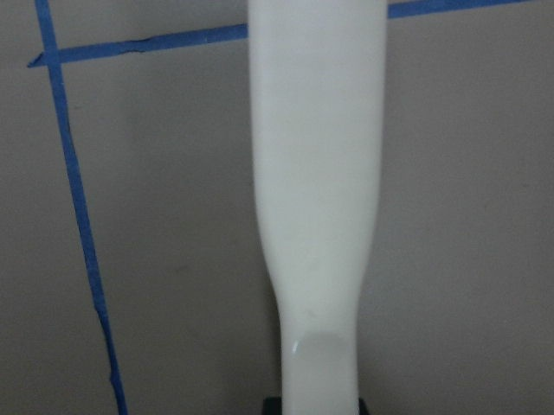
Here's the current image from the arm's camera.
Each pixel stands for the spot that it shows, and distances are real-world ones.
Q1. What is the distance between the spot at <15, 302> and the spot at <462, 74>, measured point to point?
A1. About 39.2 cm.

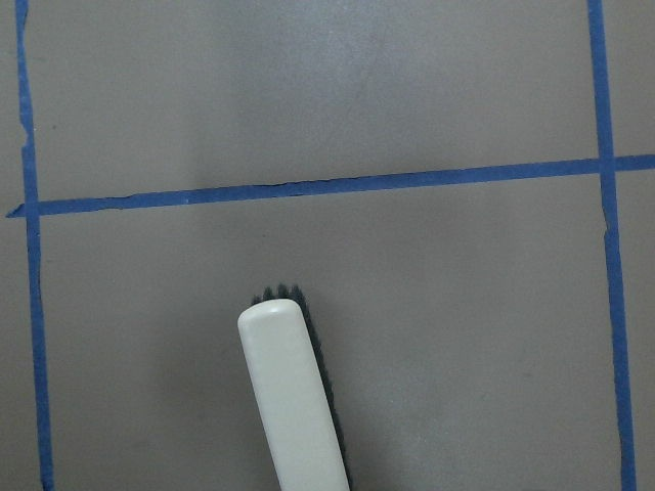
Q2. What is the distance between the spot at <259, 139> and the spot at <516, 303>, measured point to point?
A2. About 20.8 cm.

